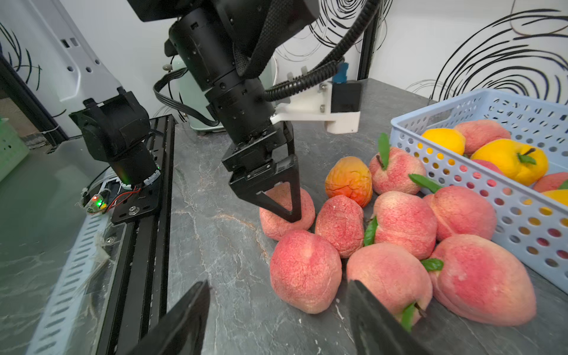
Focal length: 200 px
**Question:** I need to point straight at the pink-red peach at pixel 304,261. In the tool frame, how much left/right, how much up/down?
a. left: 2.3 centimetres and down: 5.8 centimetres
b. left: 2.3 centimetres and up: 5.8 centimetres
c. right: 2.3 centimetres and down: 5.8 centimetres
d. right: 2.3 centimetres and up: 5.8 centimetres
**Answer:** c

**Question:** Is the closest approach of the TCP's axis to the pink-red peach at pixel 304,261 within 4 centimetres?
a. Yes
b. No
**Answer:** b

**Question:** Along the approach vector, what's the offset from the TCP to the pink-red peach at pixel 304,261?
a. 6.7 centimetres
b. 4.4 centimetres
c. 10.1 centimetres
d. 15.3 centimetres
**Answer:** a

